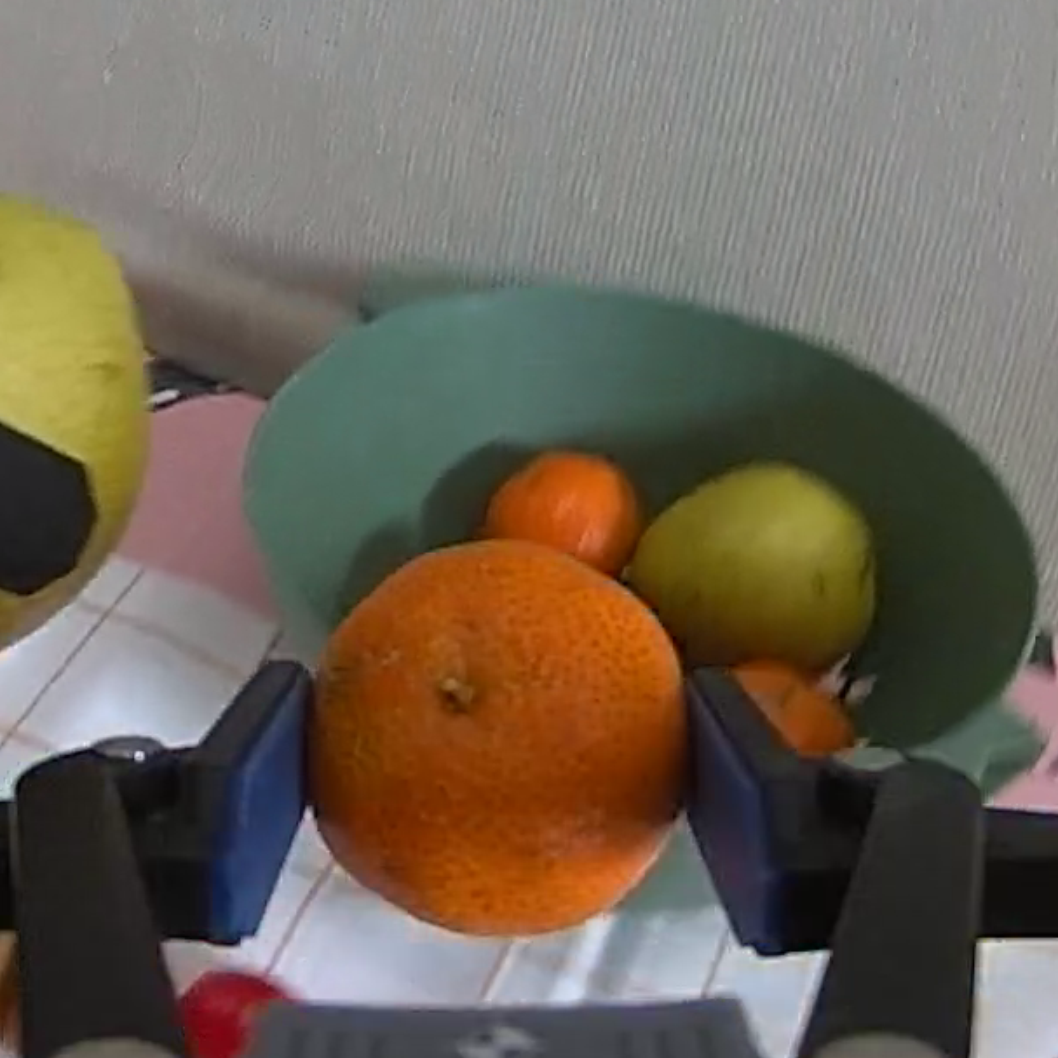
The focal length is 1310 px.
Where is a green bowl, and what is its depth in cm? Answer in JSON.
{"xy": [379, 452], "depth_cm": 36.9}
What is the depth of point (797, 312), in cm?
40.6
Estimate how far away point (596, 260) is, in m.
0.424
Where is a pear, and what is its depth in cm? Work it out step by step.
Location: (757, 563)
Endpoints: (698, 488), (831, 663)
Apparent span = sqrt((831 - 698)**2 + (663 - 488)**2) = 220 px
Real span ~ 6.0 cm
Depth = focal length * real span / apparent span = 1310 * 6.0 / 220 = 35.7 cm
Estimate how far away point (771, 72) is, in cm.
39.1
